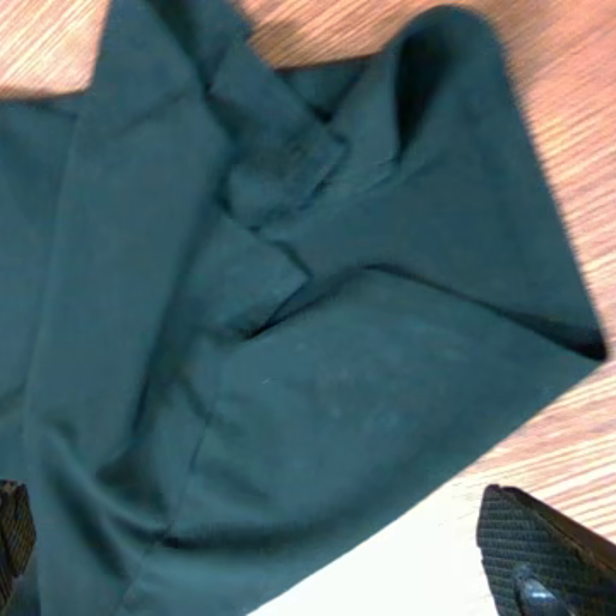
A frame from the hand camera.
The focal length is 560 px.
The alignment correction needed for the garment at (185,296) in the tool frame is 0.039 meters to the left and 0.051 meters down.
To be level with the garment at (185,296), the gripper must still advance 0.208 meters.
